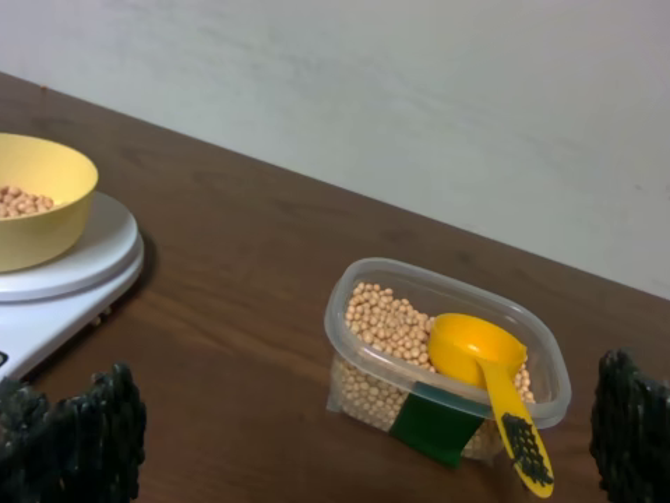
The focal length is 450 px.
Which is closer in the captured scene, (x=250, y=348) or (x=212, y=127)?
(x=250, y=348)

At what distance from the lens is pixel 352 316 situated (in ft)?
0.977

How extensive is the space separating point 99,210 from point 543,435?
1.245ft

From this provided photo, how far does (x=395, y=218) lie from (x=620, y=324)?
0.304 metres

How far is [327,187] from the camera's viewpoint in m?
0.612

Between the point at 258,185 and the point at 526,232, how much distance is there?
37.4 cm

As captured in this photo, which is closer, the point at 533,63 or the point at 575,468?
the point at 575,468

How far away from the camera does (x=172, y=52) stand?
58.8cm

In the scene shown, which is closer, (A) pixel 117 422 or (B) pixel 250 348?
(A) pixel 117 422

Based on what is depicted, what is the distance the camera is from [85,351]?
301mm

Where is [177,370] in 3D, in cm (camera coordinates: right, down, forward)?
(-10.3, 7.8, 30.4)

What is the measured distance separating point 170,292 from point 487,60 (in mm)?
438

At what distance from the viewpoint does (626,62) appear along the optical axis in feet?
1.671

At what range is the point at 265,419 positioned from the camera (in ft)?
0.941

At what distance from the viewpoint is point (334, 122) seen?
0.592m

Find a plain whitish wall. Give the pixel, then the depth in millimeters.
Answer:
[478, 126], 566 millimeters

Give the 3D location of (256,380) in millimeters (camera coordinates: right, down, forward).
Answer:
(-53, 87, 311)

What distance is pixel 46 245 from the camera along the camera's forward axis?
0.932 ft
